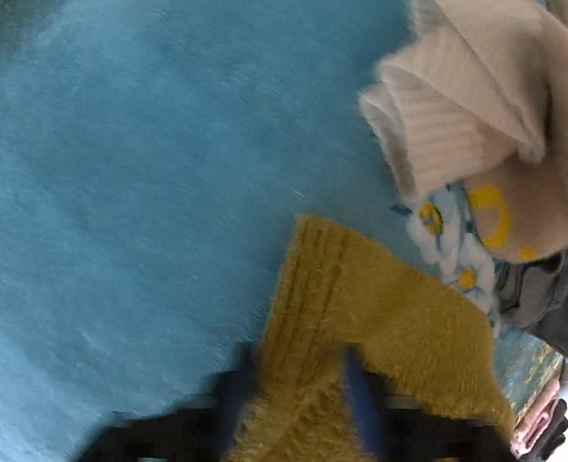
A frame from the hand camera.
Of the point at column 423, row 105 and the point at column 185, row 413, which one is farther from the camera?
The point at column 423, row 105.

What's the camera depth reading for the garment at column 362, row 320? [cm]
11.5 cm.

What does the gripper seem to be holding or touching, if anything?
It's over the mustard knit; contact is unclear

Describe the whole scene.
A blue fabric surface, with some white and yellow flowers printed on it, fills much of the view. A mustard knitted item lies at the bottom, and a beige ribbed one and other fabric items are along the right side. Blurry dark gripper fingers show at the bottom edge.

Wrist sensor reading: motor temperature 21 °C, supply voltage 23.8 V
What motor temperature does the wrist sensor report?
21 °C

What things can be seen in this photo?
Knitted clothes, other folded fabric items, blue floral bedding, gripper fingers

